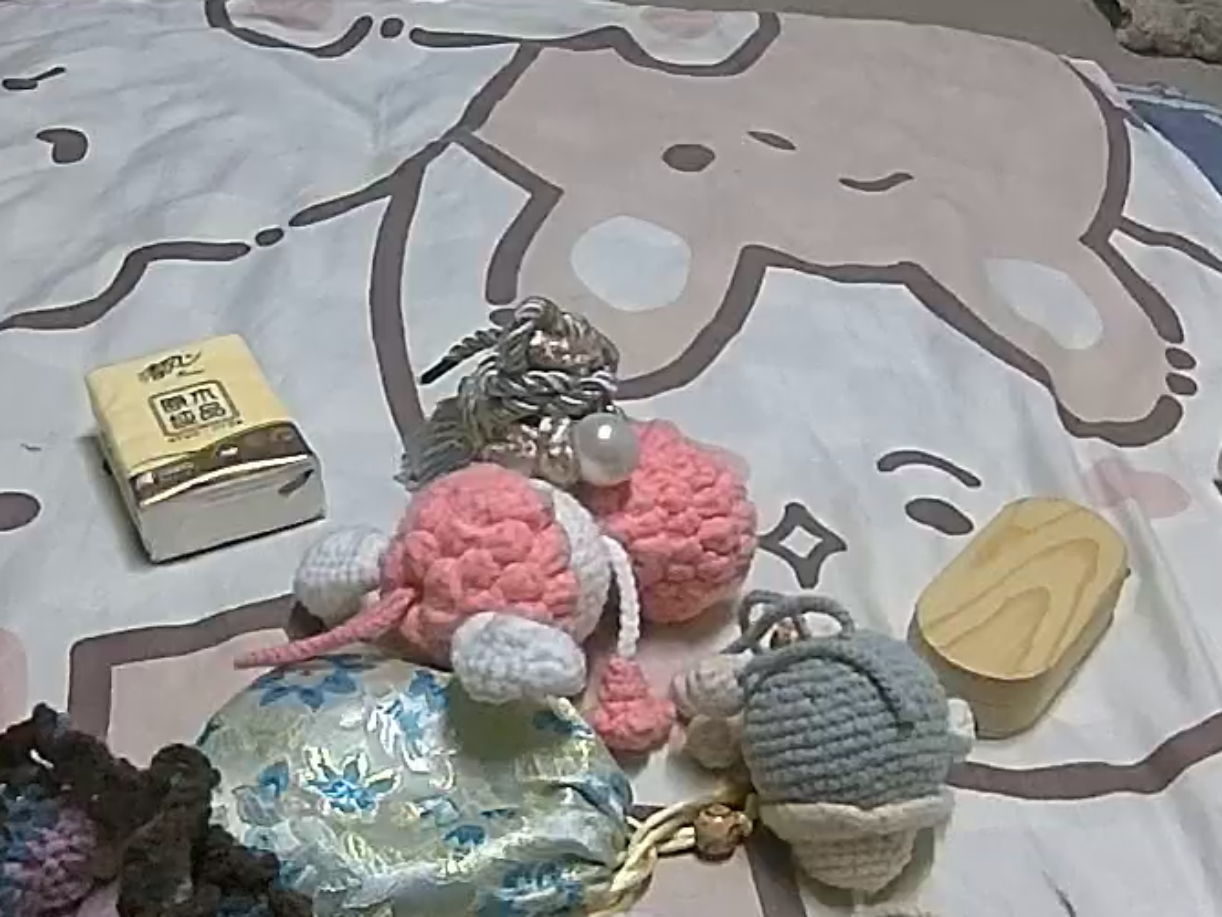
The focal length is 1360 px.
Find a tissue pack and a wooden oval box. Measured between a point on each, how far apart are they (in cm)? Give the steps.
Tissue pack: pixel (205, 446), depth ≈ 38.7 cm
Wooden oval box: pixel (1021, 611), depth ≈ 35.4 cm
Difference in the image plane ≈ 23.4 cm
Depth difference = 38.7 − 35.4 = 3.3 cm
Total distance = √(difference in the image plane² + depth difference²) = √(23.4² + 3.3²) = 23.6 cm
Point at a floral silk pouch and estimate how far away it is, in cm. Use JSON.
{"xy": [433, 821], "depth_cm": 29.0}
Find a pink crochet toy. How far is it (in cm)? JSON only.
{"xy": [525, 556], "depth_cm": 31.4}
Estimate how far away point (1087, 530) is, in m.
0.38
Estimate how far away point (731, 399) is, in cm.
44.7
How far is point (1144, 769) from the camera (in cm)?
33.4
